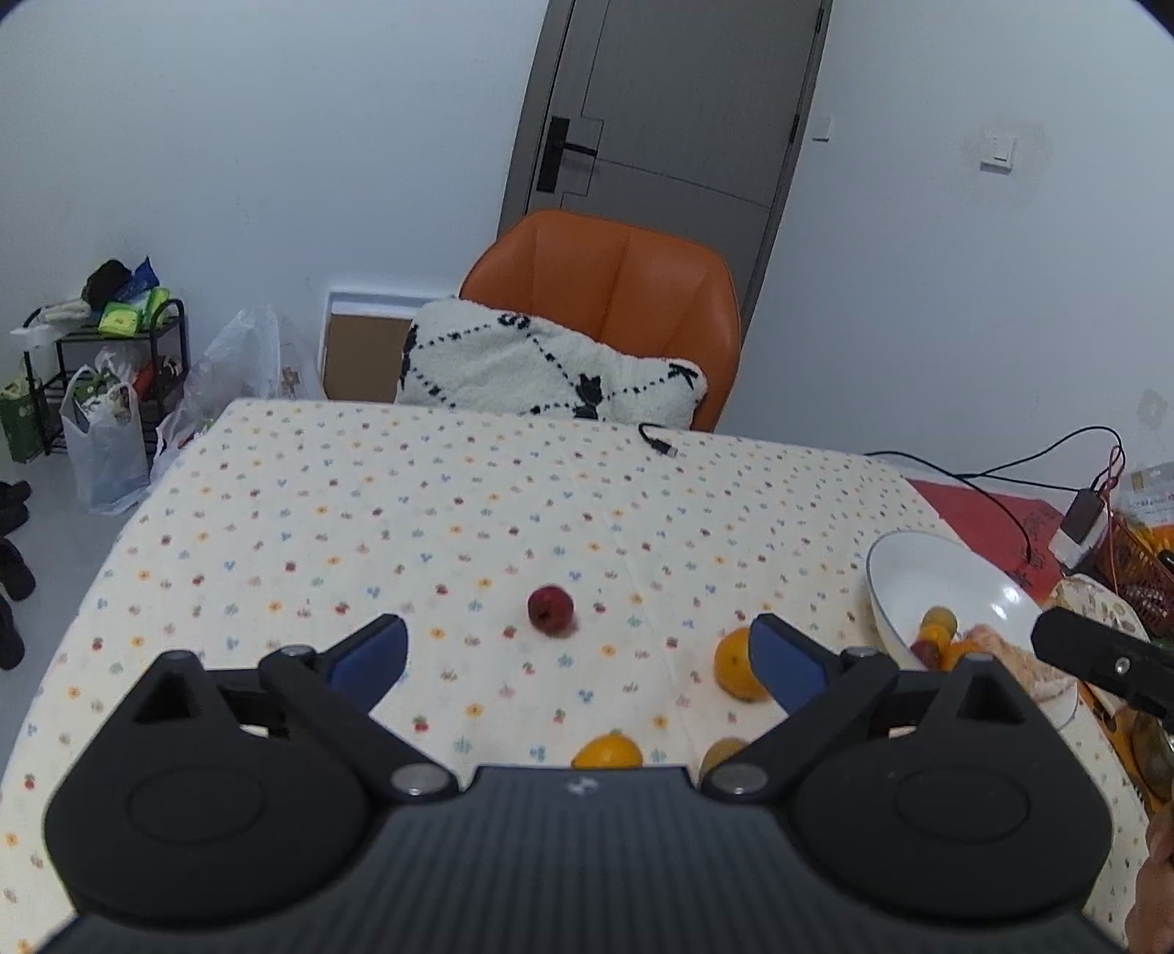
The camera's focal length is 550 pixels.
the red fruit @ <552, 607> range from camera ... 279 mm
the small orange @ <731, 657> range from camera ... 266 mm
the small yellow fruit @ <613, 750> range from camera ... 211 mm
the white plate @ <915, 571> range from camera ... 377 mm
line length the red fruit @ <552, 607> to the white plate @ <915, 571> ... 300 mm
